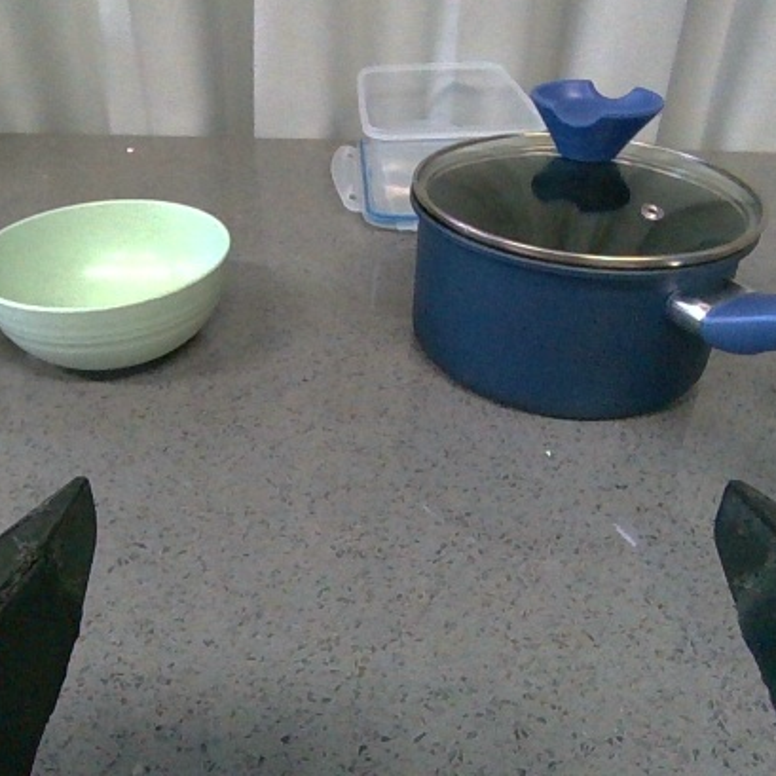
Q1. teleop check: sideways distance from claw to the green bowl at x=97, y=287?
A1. Probably 148 mm to the left.

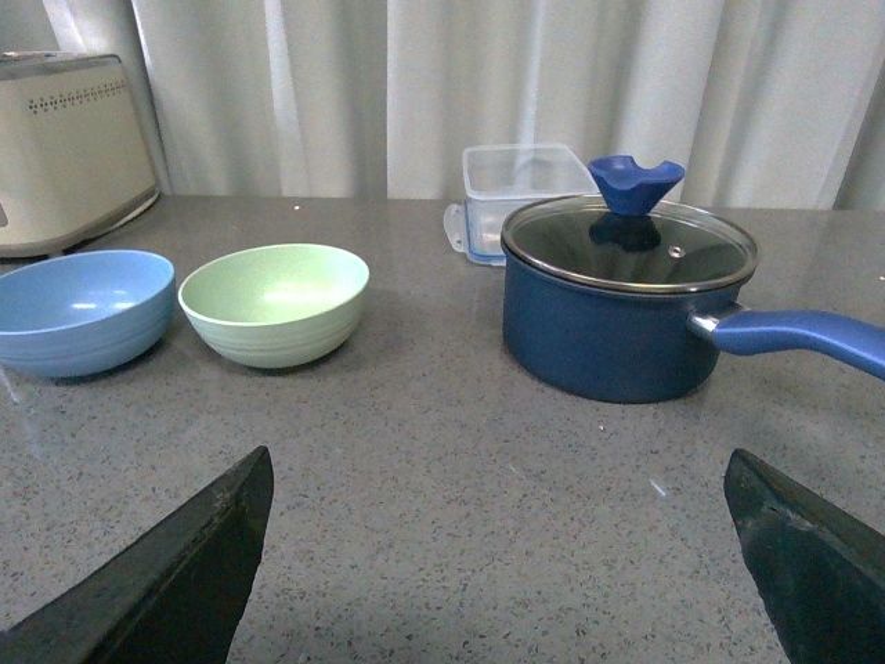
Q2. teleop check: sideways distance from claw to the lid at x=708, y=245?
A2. Probably 166 mm to the right.

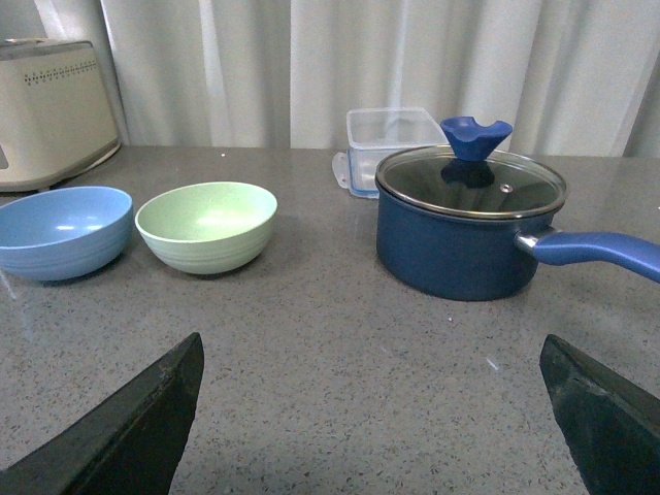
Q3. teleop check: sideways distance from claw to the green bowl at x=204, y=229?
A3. Probably 148 mm to the left.

